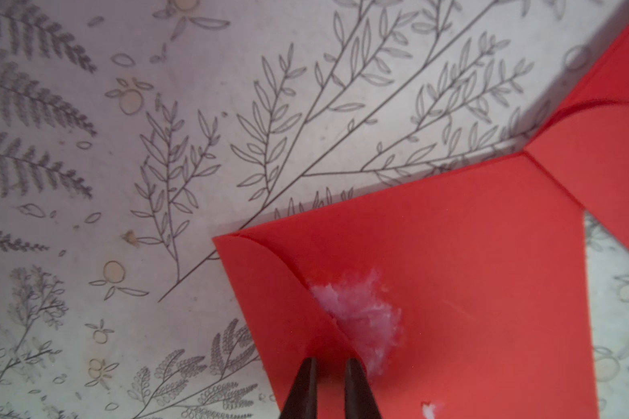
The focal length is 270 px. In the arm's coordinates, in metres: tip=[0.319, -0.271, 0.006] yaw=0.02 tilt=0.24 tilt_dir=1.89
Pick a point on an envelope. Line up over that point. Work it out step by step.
Envelope: pixel (429, 277)
Spot straight below the gripper: (338, 368)
Offset right in the picture ~ 0.028 m
Offset up in the picture ~ 0.034 m
Picture right, in the arm's axes = (cos(yaw), sin(yaw)) = (cos(0.02), sin(0.02)) = (1.000, 0.020)
Picture up, in the arm's axes = (-sin(yaw), cos(yaw)) = (-0.020, 1.000)
Move = offset right * picture right + offset up * picture up = 0.028 * (1.000, 0.020) + 0.034 * (-0.020, 1.000) = (0.027, 0.035) m
New position = tip + move = (0.319, -0.271) + (0.027, 0.035) = (0.346, -0.236) m
Length of the move = sqrt(0.027**2 + 0.035**2) = 0.044 m
Lined up before moving (within 0.02 m)? 0.044 >= 0.02, so no
